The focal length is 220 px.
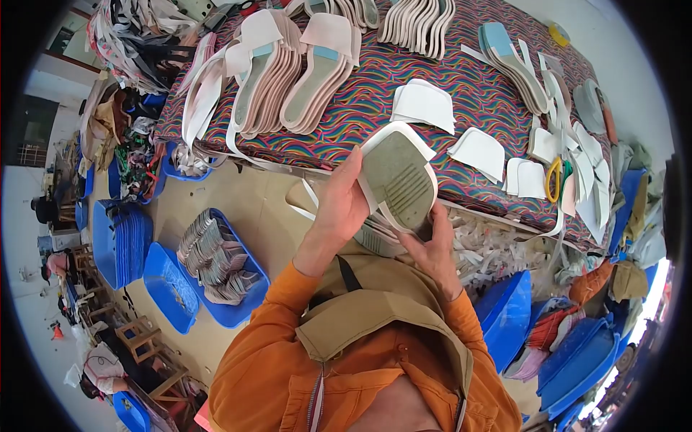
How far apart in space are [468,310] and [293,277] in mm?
325

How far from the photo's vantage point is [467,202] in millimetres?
429

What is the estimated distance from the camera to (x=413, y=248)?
312mm

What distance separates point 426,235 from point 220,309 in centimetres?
132.1

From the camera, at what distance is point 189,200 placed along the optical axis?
1252mm

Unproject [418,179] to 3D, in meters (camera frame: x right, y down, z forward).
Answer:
(0.090, -0.041, 0.257)

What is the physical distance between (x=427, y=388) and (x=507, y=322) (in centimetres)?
133.7

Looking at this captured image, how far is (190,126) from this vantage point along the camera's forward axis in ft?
1.362

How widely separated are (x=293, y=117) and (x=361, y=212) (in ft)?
0.683

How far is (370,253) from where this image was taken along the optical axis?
19.64 inches

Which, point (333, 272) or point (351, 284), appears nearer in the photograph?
point (351, 284)

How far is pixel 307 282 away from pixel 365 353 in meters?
0.164

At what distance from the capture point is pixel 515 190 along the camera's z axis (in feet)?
1.157

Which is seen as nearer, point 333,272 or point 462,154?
point 462,154

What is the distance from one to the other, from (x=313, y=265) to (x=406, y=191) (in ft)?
0.551

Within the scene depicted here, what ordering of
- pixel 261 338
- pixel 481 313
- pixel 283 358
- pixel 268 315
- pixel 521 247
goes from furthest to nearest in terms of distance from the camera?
pixel 521 247 > pixel 481 313 > pixel 268 315 > pixel 261 338 > pixel 283 358

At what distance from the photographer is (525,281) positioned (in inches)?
33.43

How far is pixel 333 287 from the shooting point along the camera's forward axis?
400 mm

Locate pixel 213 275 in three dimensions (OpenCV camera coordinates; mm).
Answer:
(-671, 321, 971)

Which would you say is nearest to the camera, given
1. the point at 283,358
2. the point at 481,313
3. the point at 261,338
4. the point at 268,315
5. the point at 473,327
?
the point at 283,358

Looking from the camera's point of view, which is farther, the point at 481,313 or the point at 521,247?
the point at 521,247

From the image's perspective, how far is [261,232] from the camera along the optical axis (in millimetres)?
1183

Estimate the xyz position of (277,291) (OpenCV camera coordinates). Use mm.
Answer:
(-115, 136, 355)
